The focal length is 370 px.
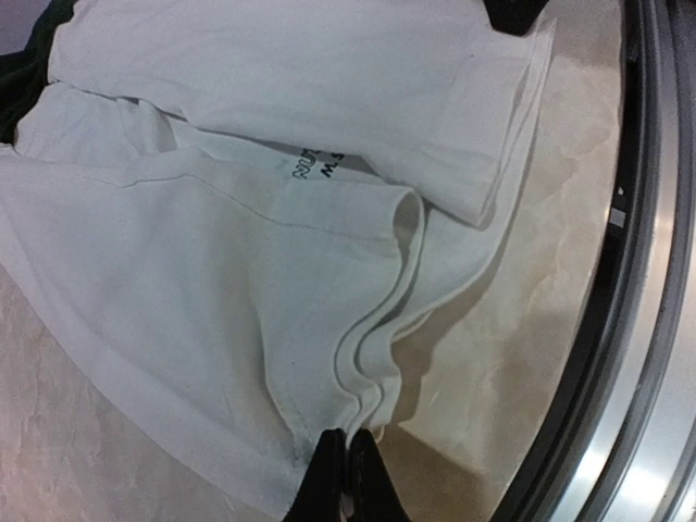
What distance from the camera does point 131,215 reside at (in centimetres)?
14.0

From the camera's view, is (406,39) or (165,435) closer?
(165,435)

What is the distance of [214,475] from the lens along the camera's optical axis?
4.26 inches

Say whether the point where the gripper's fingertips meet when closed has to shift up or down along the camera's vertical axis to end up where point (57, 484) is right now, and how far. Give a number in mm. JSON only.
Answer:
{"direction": "down", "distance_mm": 68}

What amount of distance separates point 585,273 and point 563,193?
0.095 feet

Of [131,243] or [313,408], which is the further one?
[131,243]

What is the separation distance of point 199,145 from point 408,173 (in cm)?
9.0

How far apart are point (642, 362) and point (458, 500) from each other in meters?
0.072

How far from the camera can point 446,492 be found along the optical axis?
94 mm

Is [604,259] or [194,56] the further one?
[194,56]

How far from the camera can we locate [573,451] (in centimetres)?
8.7

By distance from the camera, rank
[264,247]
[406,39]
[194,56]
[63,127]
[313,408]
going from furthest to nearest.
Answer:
[63,127] → [194,56] → [406,39] → [264,247] → [313,408]

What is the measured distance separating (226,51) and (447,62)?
0.347 feet

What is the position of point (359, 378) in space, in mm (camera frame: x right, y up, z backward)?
(4, -33, -96)

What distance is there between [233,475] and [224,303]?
0.190 ft

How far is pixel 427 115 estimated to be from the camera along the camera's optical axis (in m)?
0.120

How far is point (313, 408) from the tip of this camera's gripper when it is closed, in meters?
0.014

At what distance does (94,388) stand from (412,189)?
0.528 feet

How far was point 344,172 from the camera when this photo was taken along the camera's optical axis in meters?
0.120

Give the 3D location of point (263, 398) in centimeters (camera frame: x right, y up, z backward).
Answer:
(-2.4, -4.3, -10.3)

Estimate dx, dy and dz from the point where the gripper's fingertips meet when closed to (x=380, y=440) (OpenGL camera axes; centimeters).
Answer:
(1.0, -0.4, -1.1)

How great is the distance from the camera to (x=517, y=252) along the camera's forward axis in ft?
0.362

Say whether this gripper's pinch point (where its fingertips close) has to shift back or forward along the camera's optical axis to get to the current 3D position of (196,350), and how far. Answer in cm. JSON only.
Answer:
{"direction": "forward", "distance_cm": 1.9}

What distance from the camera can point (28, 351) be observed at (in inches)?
6.18

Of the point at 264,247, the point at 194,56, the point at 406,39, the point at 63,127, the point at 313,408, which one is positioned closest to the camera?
the point at 313,408

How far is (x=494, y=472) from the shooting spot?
0.303ft

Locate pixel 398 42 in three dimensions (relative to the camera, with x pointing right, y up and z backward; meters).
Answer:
(0.023, 0.090, -0.139)
